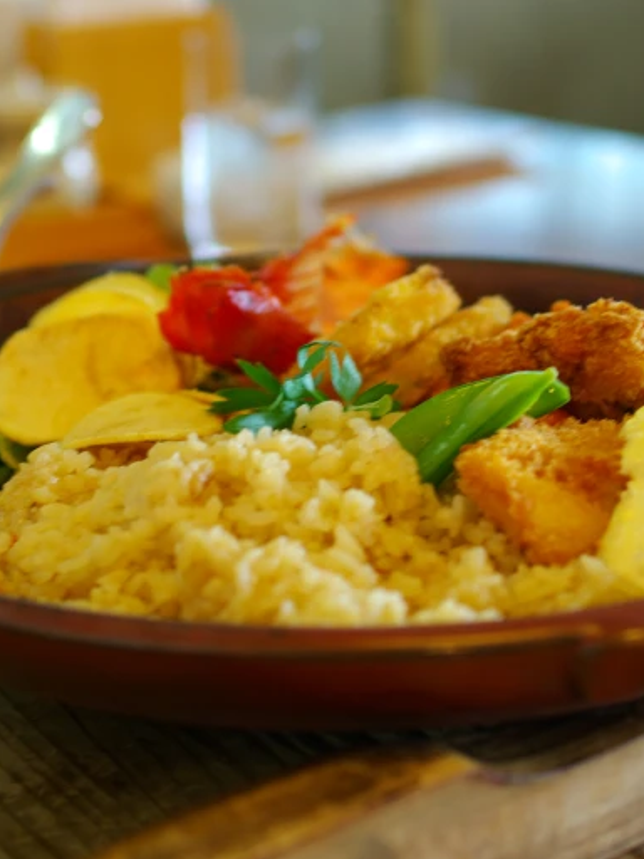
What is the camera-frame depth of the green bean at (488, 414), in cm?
38.9
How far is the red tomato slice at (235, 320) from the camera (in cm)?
44.4
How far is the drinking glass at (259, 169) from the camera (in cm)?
77.3
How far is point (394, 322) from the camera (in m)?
0.43
